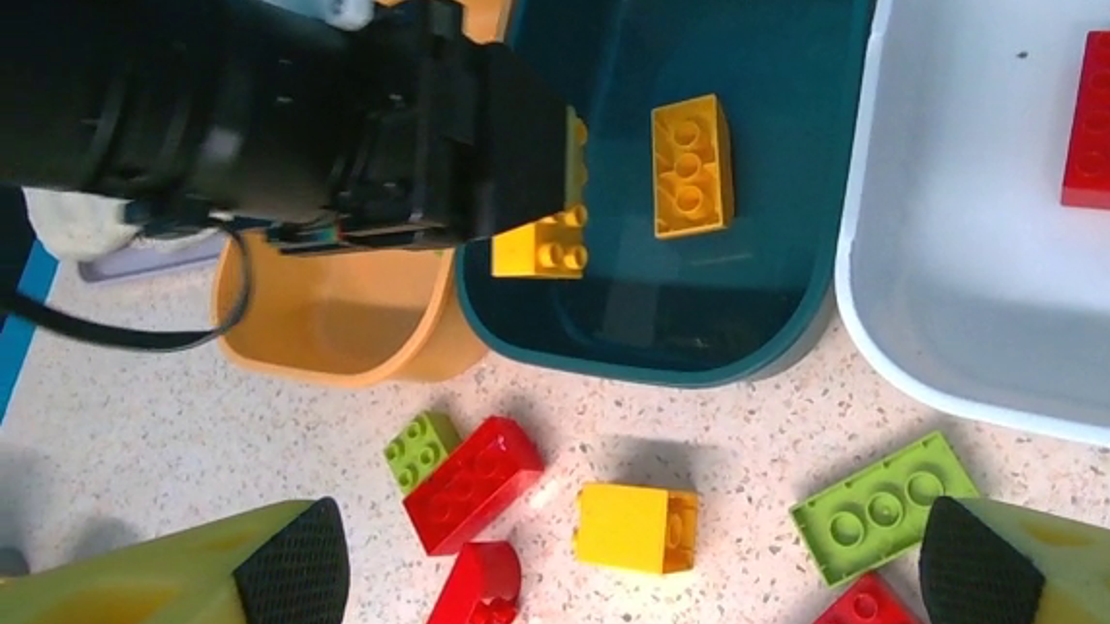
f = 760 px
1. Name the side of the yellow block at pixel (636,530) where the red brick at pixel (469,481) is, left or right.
Left.
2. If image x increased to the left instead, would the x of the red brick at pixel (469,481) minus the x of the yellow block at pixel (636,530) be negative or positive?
Positive.
